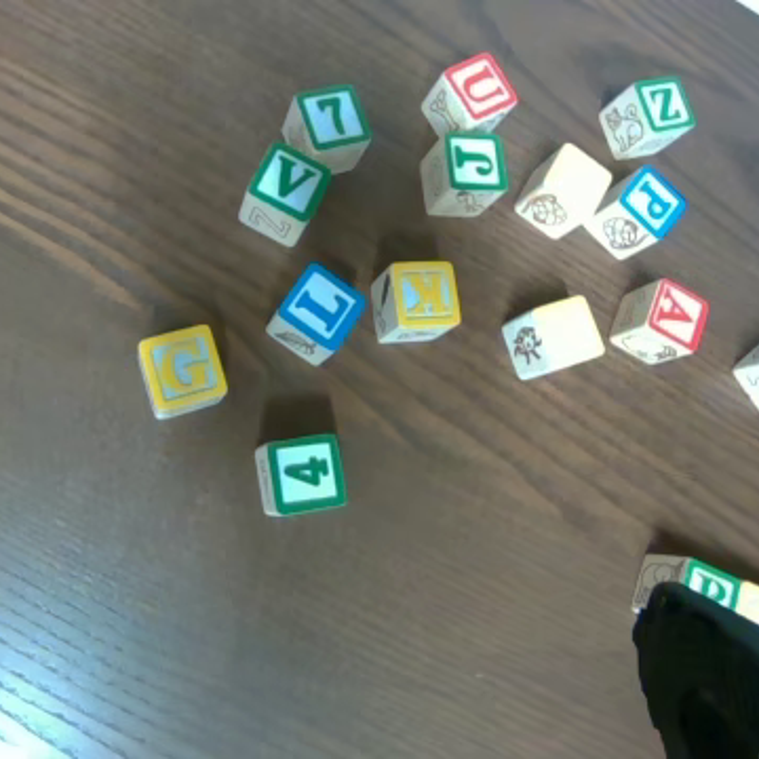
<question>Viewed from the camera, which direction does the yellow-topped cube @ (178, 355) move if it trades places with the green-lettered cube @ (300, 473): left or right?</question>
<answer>right</answer>
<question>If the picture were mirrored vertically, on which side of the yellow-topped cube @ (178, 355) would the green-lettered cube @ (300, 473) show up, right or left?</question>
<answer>right</answer>
